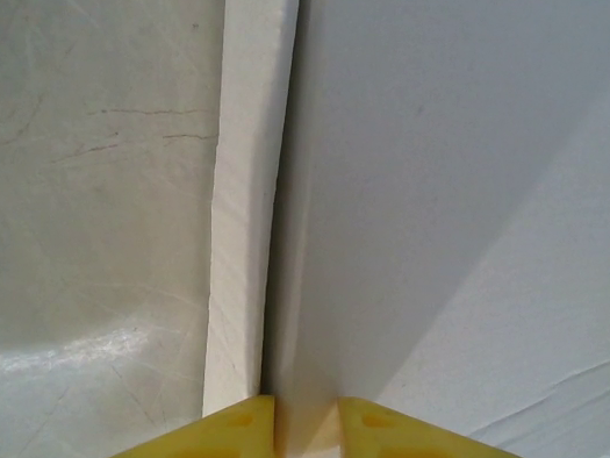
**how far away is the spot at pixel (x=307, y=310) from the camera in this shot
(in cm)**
10.5 cm from the camera.

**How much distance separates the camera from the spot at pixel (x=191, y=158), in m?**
Estimated at 0.098 m.

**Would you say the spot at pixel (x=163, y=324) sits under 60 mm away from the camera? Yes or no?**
no

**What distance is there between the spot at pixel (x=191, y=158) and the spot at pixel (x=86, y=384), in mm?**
56 mm or so.

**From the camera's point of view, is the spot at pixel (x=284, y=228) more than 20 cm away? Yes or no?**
no

